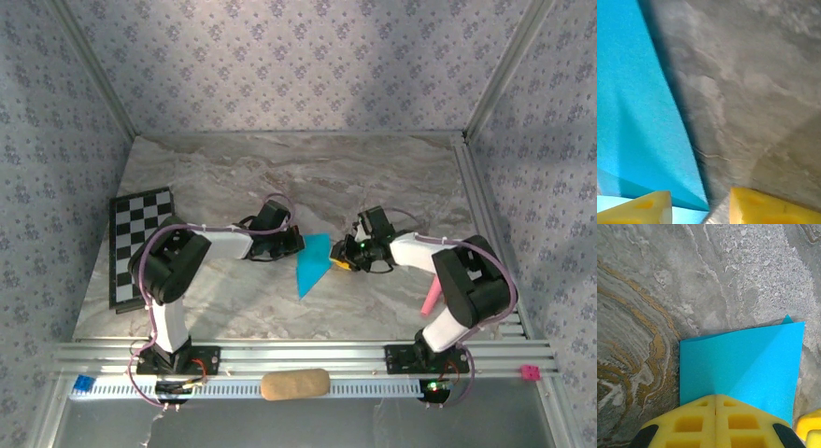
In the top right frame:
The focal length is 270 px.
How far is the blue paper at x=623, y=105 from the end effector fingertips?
Roughly 5.5 cm

